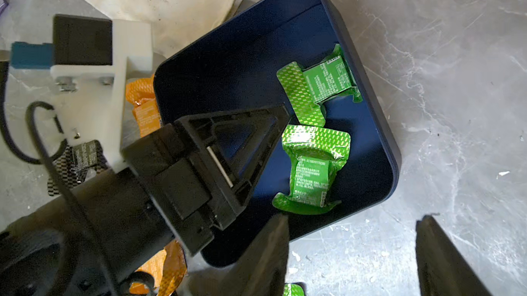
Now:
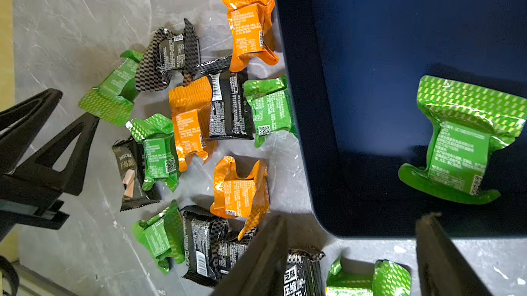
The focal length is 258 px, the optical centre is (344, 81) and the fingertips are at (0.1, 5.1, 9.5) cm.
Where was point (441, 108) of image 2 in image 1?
[298, 147]
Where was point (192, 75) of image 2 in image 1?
[104, 168]
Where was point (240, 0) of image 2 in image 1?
[143, 98]
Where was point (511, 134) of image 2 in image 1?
[344, 158]
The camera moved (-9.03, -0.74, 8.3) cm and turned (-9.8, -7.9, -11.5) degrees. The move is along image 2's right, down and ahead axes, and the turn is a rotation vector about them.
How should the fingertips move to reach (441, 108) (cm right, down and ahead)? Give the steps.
In image 1: (298, 147)
Lens distortion: small
With the camera's turn undone = (298, 147) rotated by (9.8, 7.9, 11.5) degrees = (327, 95)
Disparity in x = 327 - 441 = -114 px
Pixels from centre = 327 - 344 = -17 px
Depth = (focal length * move right - pixels from centre * move ahead) / disparity = (258 * (-9.03) - (-17) * 8.3) / (-114) = (-2329.74 - (-141.1)) / (-114) = -2188.64 / (-114) = 19.2 cm
Right of the camera = (x - centre x) * depth / focal length = (441 - 344) * 19.2 / 258 = 7.2 cm
Down from the camera = (y - centre y) * depth / focal length = (108 - 81) * 19.2 / 258 = 2.0 cm
Offset = (right, down, depth) - fingertips = (7.2, 2.0, 19.2) - (0.1, 5.1, 9.5) = (7.1, -3.1, 9.7) cm
If I closed now, would that point be between the fingertips? no
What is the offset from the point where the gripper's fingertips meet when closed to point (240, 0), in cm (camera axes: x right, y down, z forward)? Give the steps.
In image 1: (143, 98)
Lens distortion: small
With the camera's turn undone = (143, 98) rotated by (9.8, 7.9, 11.5) degrees = (197, 20)
Disparity in x = 197 - 240 = -43 px
Pixels from centre = 197 - 344 = -147 px
Depth = (focal length * move right - pixels from centre * move ahead) / disparity = (258 * (-9.03) - (-147) * 8.3) / (-43) = (-2329.74 - (-1220.1)) / (-43) = -1109.64 / (-43) = 25.8 cm
Right of the camera: about -10.4 cm
Down from the camera: about -7.5 cm
Offset = (right, down, depth) - fingertips = (-10.4, -7.5, 25.8) - (0.1, 5.1, 9.5) = (-10.5, -12.6, 16.3) cm
If I closed now, would that point be between the fingertips? no
